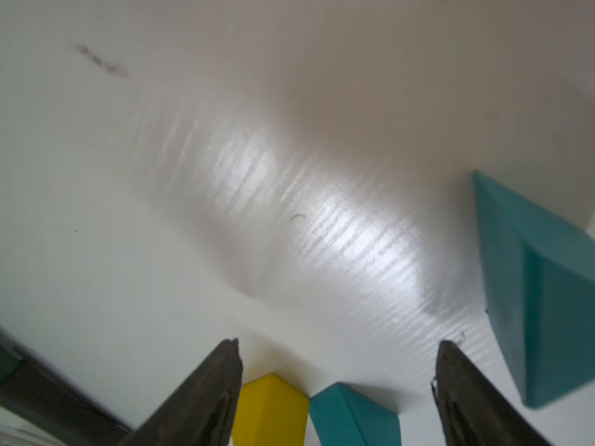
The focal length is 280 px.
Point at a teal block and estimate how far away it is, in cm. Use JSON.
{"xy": [350, 419], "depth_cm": 12.7}
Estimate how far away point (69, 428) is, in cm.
15.7
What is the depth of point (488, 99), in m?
0.063
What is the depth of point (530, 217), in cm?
6.7
